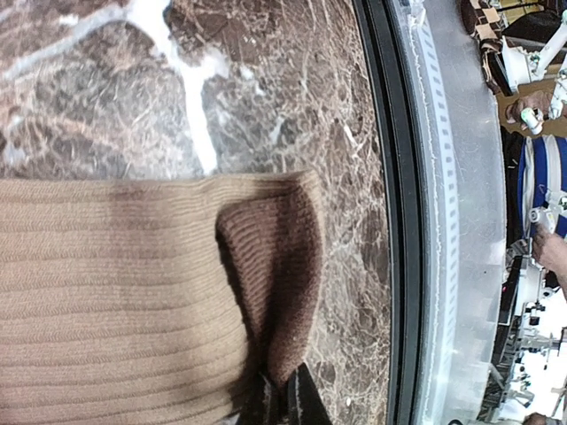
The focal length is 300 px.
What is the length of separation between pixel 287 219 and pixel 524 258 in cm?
93.5

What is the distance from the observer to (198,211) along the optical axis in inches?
3.17

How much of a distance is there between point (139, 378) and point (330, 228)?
0.286 ft

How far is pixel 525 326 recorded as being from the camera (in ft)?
6.638

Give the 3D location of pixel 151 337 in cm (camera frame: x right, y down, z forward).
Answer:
(-3.2, 3.2, 7.0)

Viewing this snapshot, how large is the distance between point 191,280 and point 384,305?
0.370 feet

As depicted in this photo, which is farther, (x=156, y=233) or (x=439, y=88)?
(x=439, y=88)

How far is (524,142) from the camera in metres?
0.700

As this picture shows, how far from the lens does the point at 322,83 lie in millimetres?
117

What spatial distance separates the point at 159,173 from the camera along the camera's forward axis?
0.075 metres

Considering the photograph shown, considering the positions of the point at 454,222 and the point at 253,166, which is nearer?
the point at 253,166

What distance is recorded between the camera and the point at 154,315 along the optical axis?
0.232ft

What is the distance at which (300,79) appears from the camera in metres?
0.109

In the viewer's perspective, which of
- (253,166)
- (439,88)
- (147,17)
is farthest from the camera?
(439,88)

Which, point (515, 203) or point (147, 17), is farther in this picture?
point (515, 203)

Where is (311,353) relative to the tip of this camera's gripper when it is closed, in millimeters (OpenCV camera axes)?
(12, 3, 21)

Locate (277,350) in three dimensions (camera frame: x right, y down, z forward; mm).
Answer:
(0, 43, 89)

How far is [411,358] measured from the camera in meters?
0.183

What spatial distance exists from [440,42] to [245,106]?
251mm

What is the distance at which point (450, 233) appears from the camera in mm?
215

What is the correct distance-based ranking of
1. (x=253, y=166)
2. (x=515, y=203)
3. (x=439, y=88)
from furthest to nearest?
(x=515, y=203)
(x=439, y=88)
(x=253, y=166)

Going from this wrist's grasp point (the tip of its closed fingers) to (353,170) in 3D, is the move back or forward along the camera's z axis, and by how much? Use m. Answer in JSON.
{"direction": "forward", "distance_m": 0.038}

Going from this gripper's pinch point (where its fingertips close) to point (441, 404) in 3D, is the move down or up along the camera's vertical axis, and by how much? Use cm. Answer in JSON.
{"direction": "down", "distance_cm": 15.3}

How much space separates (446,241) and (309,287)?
0.540 feet

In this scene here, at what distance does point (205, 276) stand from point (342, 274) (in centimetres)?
6.5

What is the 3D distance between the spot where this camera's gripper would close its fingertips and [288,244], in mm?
44

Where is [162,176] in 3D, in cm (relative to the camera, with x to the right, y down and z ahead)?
(-3.0, -1.0, 7.5)
